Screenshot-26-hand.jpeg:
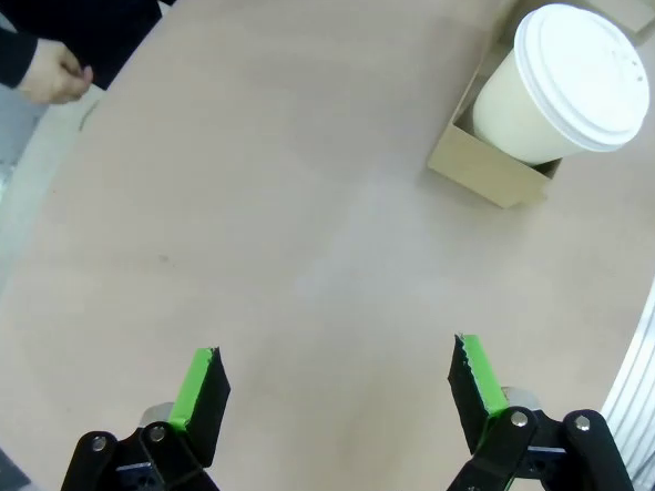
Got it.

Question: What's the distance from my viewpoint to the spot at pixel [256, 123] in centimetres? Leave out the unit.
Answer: 36.1

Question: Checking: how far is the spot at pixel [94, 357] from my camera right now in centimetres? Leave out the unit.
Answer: 33.5

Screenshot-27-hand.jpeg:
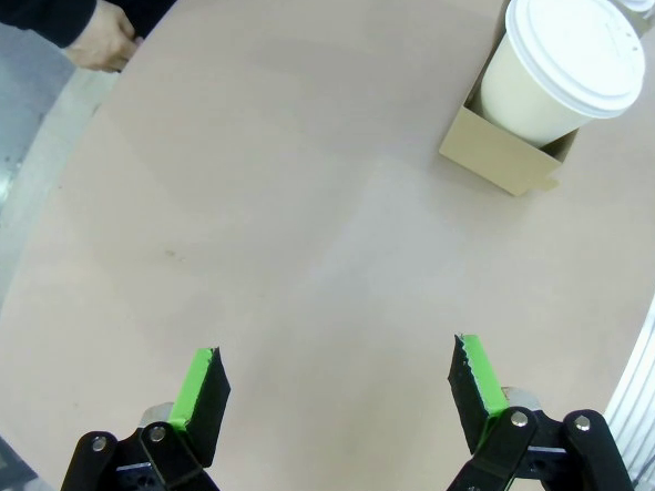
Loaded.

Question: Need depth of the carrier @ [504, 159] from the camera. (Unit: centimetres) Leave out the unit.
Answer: 27.6

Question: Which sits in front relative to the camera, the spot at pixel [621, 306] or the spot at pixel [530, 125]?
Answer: spot at pixel [530, 125]

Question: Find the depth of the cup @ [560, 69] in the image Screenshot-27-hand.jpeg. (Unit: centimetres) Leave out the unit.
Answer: 16.2

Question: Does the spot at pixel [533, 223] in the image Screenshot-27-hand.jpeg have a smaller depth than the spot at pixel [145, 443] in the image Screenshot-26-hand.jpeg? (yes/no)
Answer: No.

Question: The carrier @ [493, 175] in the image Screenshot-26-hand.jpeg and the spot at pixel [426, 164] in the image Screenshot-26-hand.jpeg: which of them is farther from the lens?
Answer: spot at pixel [426, 164] in the image Screenshot-26-hand.jpeg

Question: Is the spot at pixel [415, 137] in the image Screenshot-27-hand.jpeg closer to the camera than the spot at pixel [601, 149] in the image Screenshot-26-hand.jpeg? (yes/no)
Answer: No.

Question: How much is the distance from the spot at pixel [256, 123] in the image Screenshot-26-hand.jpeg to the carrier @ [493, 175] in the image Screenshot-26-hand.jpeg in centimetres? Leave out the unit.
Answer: 21.6

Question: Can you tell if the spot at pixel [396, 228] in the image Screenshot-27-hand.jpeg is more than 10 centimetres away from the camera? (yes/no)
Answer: Yes.

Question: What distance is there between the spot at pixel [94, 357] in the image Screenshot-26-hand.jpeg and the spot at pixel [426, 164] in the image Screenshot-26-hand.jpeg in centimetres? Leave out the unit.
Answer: 36.3

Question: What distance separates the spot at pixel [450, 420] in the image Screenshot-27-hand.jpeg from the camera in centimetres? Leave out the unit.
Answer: 31.0

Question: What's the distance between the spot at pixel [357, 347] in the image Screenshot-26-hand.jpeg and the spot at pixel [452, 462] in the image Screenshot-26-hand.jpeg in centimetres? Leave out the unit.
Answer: 13.7

